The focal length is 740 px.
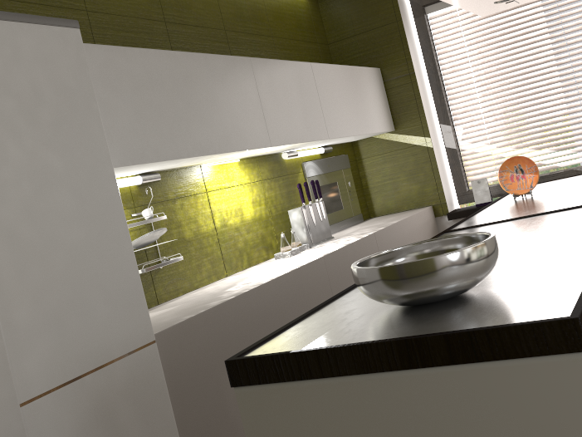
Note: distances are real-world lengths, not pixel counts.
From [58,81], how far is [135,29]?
119 centimetres

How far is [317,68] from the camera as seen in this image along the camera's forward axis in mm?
4038

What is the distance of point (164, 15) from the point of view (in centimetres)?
347

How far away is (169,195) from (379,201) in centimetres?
214

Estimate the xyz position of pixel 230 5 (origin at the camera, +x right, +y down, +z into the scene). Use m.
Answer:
(-0.33, -1.17, 4.01)

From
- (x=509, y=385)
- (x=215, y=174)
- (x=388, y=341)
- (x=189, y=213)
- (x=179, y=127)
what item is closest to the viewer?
(x=509, y=385)

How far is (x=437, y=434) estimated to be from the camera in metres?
1.25

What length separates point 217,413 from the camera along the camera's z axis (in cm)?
251

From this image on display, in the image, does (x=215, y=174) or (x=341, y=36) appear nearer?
(x=215, y=174)

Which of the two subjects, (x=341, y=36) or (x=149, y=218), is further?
(x=341, y=36)

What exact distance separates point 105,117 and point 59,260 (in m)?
0.65

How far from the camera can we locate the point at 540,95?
15.3 feet

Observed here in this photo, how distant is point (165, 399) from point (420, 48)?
3.47 m

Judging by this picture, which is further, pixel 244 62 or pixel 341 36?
pixel 341 36

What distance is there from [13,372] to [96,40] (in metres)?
1.62

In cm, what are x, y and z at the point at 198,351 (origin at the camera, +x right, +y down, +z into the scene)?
(-31, 44, 248)

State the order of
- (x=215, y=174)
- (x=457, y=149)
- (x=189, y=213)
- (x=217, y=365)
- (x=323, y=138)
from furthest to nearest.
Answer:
(x=457, y=149)
(x=323, y=138)
(x=215, y=174)
(x=189, y=213)
(x=217, y=365)

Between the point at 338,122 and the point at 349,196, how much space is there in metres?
0.82

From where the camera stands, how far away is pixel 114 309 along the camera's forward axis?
218 cm

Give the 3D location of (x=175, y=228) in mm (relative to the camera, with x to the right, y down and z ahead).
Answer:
(-505, 44, 3244)

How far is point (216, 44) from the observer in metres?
3.81

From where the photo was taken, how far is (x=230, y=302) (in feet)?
8.84

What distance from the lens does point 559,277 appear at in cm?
146
